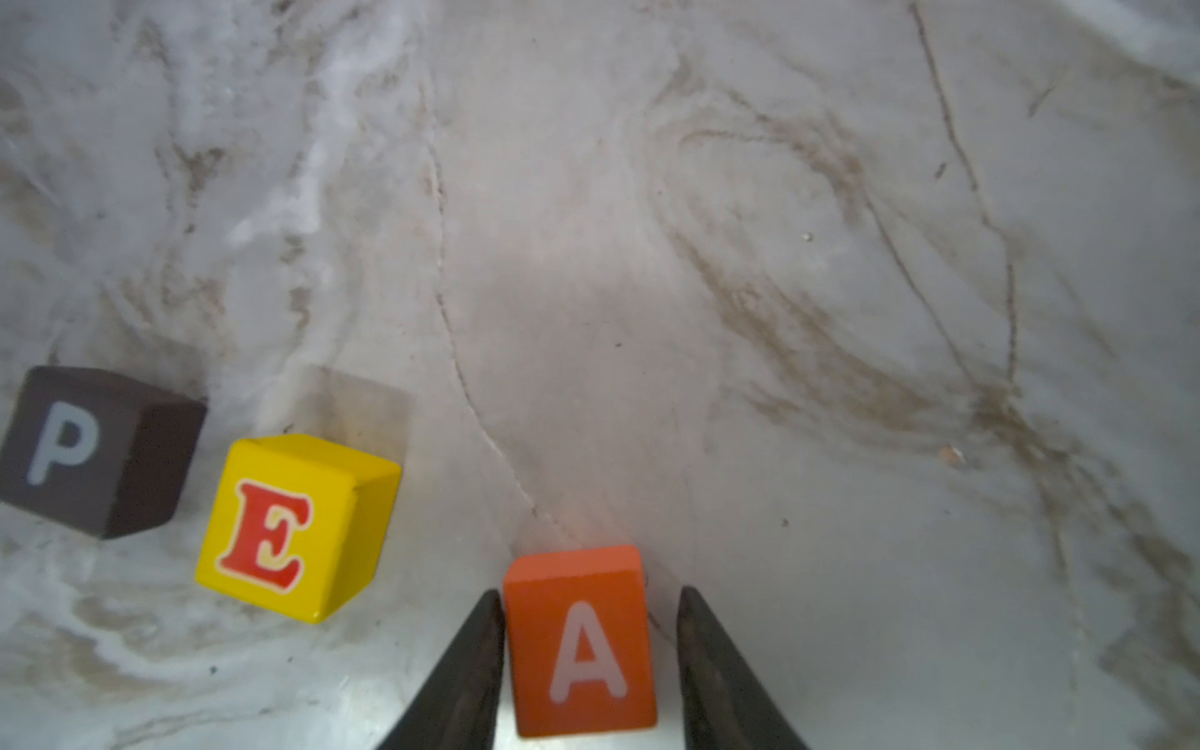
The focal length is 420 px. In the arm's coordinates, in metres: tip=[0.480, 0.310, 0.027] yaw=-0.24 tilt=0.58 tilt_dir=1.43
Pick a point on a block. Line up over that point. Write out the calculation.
Block: pixel (582, 643)
Where the gripper would land: (593, 611)
Offset right in the picture ≈ -0.002 m
Offset up in the picture ≈ -0.001 m
Picture right, in the arm's axes = (cos(yaw), sin(yaw)) = (cos(-0.24), sin(-0.24)) = (0.971, -0.238)
Picture up, in the arm's axes = (-sin(yaw), cos(yaw)) = (0.238, 0.971)
Move = offset right × picture right + offset up × picture up = -0.002 × (0.971, -0.238) + (-0.001) × (0.238, 0.971) = (-0.002, 0.000) m
Target = tip + move = (0.480, 0.310) + (-0.002, 0.000) = (0.478, 0.310) m
Distance to move = √((-0.002)² + 0.000²) = 0.002 m
Lined up before the move (within 0.02 m)? 0.002 < 0.02, so yes
